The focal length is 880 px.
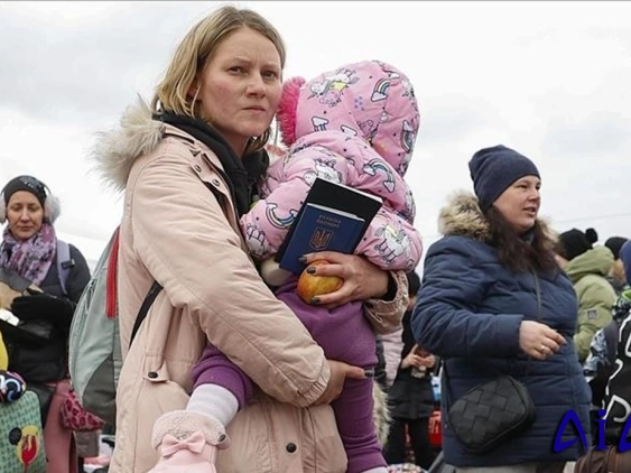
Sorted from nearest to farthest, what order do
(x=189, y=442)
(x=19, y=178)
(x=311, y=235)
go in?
(x=189, y=442)
(x=311, y=235)
(x=19, y=178)

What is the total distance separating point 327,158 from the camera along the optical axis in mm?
2035

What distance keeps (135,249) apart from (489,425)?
200cm

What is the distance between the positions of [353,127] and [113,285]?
693mm

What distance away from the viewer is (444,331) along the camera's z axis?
3611 millimetres

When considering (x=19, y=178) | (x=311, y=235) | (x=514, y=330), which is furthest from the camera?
(x=19, y=178)

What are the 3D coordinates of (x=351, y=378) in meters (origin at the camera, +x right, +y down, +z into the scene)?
(0.08, 0.32, 1.98)

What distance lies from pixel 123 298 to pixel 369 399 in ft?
2.00

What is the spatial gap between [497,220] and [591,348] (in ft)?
6.30

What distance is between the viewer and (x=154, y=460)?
68.6 inches

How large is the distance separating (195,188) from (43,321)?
2.99 m

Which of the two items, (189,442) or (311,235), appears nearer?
(189,442)

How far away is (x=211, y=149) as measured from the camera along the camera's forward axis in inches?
79.9

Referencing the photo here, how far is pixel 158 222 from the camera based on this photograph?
184 cm

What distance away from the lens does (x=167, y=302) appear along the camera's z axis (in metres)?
1.85

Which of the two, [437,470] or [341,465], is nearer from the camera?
[341,465]

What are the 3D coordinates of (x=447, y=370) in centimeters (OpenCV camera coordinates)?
(58, 58, 384)

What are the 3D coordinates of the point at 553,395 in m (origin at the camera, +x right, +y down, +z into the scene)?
(0.97, 0.65, 3.57)

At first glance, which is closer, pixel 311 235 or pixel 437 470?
pixel 311 235

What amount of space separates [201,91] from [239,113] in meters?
0.11

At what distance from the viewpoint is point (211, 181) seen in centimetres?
194

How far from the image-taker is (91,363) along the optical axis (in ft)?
6.85

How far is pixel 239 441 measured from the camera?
181 cm
